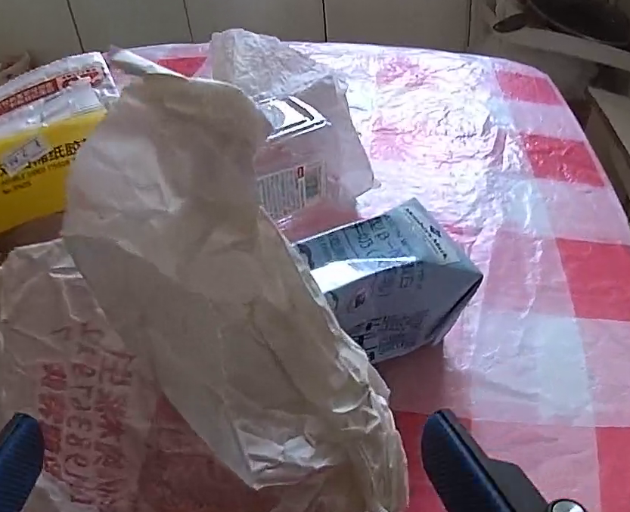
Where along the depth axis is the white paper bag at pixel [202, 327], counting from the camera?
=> 0.114 m
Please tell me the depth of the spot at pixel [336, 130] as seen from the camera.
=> 0.256 m
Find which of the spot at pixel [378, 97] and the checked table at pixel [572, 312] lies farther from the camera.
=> the spot at pixel [378, 97]
